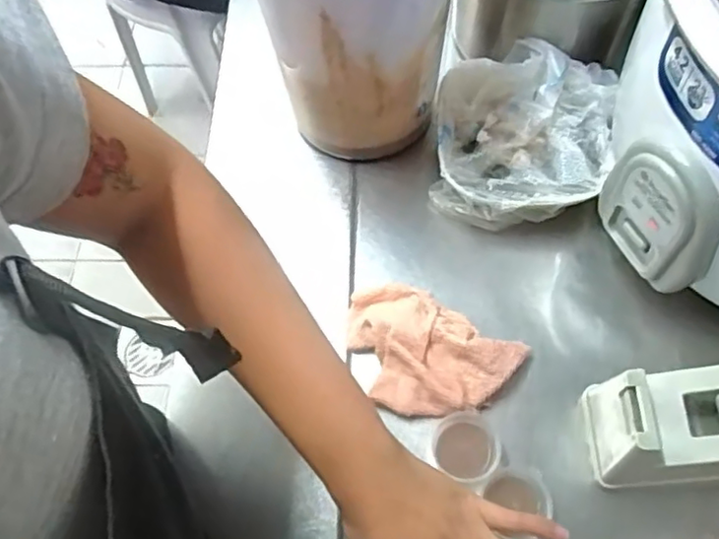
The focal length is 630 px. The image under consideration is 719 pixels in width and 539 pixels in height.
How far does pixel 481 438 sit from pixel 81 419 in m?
0.323

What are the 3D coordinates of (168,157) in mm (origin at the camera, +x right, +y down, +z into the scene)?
(-105, -62, 363)

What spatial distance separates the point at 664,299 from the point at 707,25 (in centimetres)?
23.7

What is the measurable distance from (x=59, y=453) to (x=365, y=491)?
204 millimetres

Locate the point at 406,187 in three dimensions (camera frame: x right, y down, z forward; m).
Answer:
(0.046, -0.077, 0.600)

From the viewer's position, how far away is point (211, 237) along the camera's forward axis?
1.238 feet

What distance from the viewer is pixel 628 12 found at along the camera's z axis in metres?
0.561

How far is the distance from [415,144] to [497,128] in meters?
0.085

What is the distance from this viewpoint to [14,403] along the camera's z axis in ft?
0.647

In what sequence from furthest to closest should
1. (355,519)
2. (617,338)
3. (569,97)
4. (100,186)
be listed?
(569,97)
(617,338)
(355,519)
(100,186)

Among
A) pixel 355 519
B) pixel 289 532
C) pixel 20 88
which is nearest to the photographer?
pixel 20 88

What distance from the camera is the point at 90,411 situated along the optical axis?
8.77 inches

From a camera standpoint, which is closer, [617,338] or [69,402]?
[69,402]

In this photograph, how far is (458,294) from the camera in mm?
536

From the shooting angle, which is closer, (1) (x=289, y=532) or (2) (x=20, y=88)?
(2) (x=20, y=88)

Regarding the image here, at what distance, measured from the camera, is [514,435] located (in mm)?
480

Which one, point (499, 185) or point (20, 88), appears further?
point (499, 185)

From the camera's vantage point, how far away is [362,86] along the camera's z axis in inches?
19.64

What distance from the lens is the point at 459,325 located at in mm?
500

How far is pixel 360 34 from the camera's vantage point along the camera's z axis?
0.455m

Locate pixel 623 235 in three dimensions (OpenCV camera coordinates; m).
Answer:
(0.209, -0.027, 0.484)

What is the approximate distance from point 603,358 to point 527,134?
206mm

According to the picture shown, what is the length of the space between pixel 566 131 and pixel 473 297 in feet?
0.552
